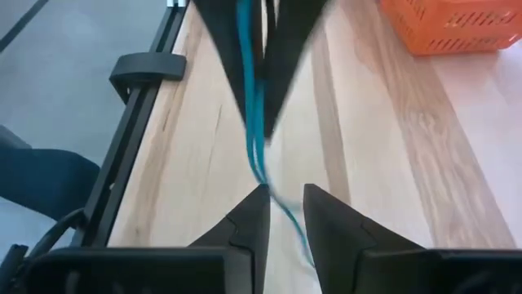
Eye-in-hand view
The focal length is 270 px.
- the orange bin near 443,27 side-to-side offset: right 13.0 centimetres
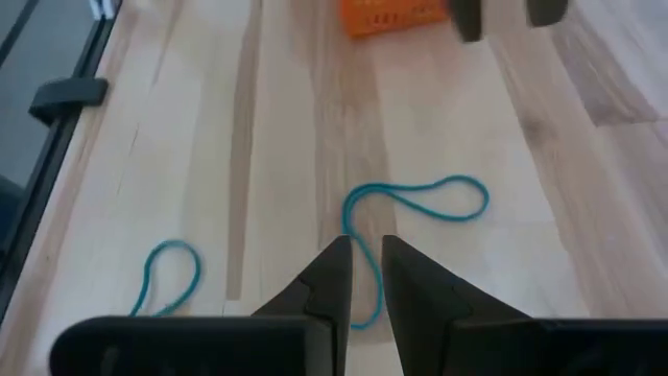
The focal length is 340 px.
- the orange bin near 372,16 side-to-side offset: right 1.6 centimetres
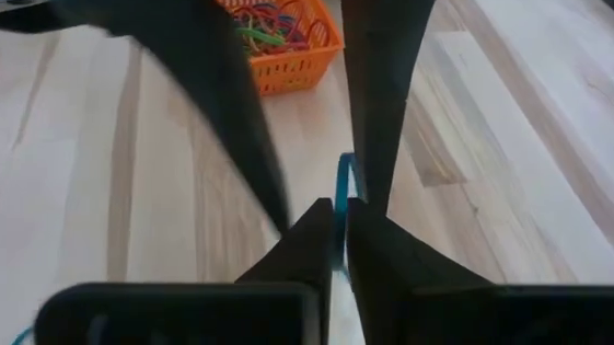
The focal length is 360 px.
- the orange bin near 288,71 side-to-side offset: left 2.6 centimetres
